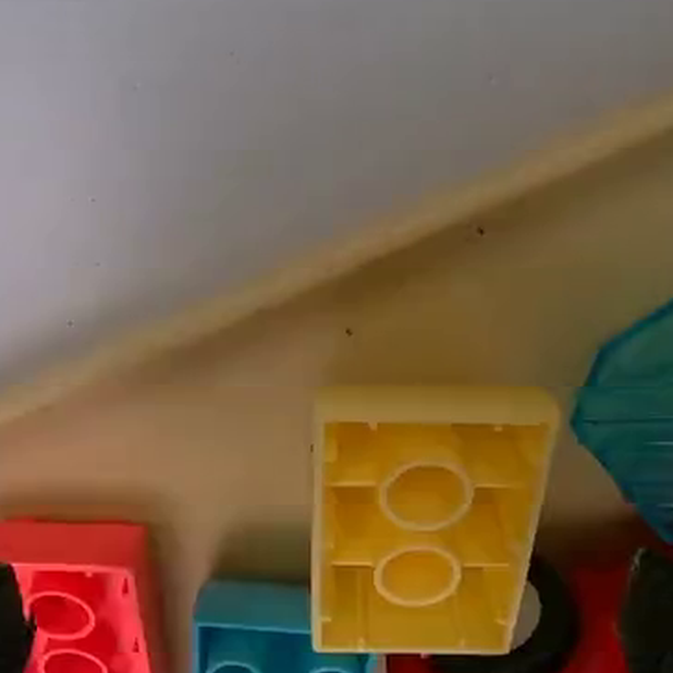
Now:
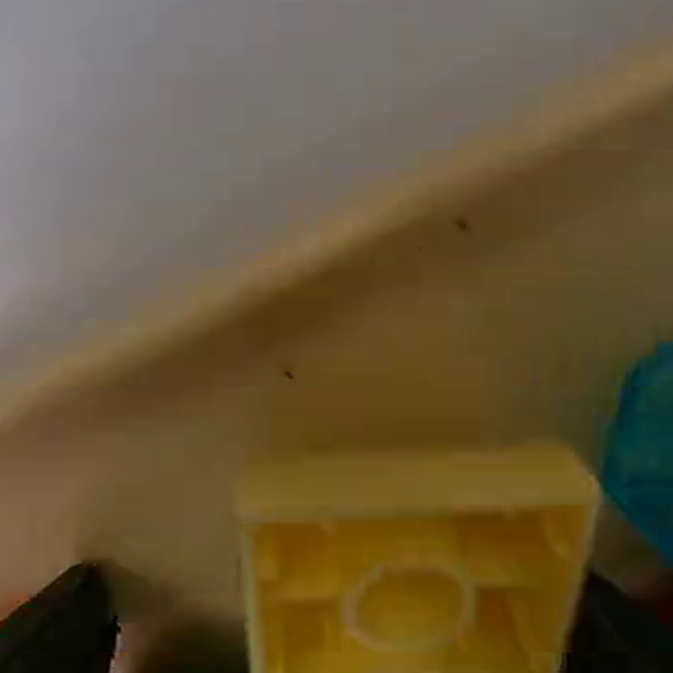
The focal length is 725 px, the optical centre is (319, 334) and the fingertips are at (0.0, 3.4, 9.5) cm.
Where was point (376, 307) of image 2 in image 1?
[416, 288]
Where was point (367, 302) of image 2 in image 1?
[409, 283]
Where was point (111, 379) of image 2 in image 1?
[221, 327]
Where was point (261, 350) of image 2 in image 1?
[330, 314]
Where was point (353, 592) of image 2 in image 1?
[387, 481]
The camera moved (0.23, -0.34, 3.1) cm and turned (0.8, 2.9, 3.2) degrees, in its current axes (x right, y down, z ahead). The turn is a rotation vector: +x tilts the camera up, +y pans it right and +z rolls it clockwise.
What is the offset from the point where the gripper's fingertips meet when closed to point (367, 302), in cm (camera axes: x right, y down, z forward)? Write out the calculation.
Same point in image 1: (409, 283)
Lens distortion: small
Corrected for the turn = (409, 283) rotated by (-0.8, -2.9, -3.2) degrees = (369, 289)
Shift in y = 289 - 302 = -13 px
Pixels from centre = 289 - 334 = -45 px
Depth = (focal length * move down - pixels from centre * move ahead) / shift = (725 * (-0.34) - (-45) * 3.1) / (-13) = (-246.5 - (-139.5)) / (-13) = -107 / (-13) = 8.2 cm
Right of the camera = (x - centre x) * depth / focal length = (367 - 319) * 8.2 / 725 = 0.5 cm
Down from the camera = (y - centre y) * depth / focal length = (302 - 334) * 8.2 / 725 = -0.4 cm
From the fingertips = (right, down, depth) - fingertips = (0.5, -0.4, 8.2) - (0.0, 3.4, 9.5) = (0.5, -3.8, -1.3) cm
Between the fingers? no
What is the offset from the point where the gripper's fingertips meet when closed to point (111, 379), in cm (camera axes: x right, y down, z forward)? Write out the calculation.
Same point in image 1: (221, 327)
Lens distortion: small
Corrected for the turn = (221, 327) rotated by (-0.8, -2.9, -3.2) degrees = (183, 344)
Shift in x = 183 - 111 = 72 px
Pixels from centre = 183 - 319 = -136 px
Depth = (focal length * move right - pixels from centre * move ahead) / shift = (725 * 0.23 - (-136) * 3.1) / 72 = (166.75 - (-421.6)) / 72 = 588.35 / 72 = 8.2 cm
Right of the camera = (x - centre x) * depth / focal length = (111 - 319) * 8.2 / 725 = -2.4 cm
Down from the camera = (y - centre y) * depth / focal length = (379 - 334) * 8.2 / 725 = 0.5 cm
From the fingertips = (right, down, depth) - fingertips = (-2.4, 0.5, 8.2) - (0.0, 3.4, 9.5) = (-2.4, -2.9, -1.3) cm
Between the fingers? no
